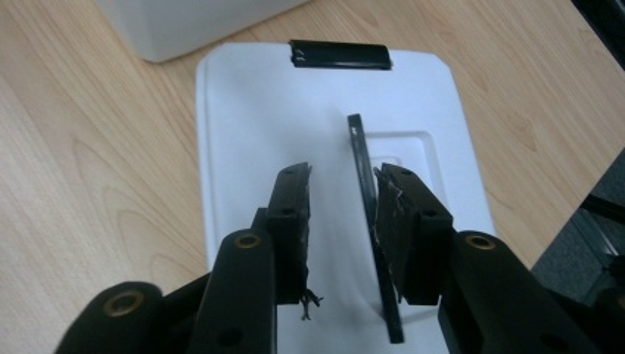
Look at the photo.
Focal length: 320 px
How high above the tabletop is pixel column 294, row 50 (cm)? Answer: Its height is 3.0 centimetres.
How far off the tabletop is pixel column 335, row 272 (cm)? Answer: Its height is 3.1 centimetres.
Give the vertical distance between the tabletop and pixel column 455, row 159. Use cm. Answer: It's 2.4 centimetres up.
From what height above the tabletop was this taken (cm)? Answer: It's 19.3 centimetres up.
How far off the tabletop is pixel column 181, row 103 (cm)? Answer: Its height is 0.0 centimetres.
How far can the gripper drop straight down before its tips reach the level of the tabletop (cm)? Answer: The tips are 9.0 centimetres up.
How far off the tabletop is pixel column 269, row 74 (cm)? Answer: It's 2.9 centimetres up.
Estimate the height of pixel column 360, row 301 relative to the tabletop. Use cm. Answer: Its height is 3.0 centimetres.
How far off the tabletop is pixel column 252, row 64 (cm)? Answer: Its height is 2.9 centimetres.
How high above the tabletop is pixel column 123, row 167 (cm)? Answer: Its height is 0.0 centimetres.
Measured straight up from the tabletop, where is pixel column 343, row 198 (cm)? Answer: It's 2.9 centimetres up.
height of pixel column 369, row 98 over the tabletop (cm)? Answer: It's 2.9 centimetres up.
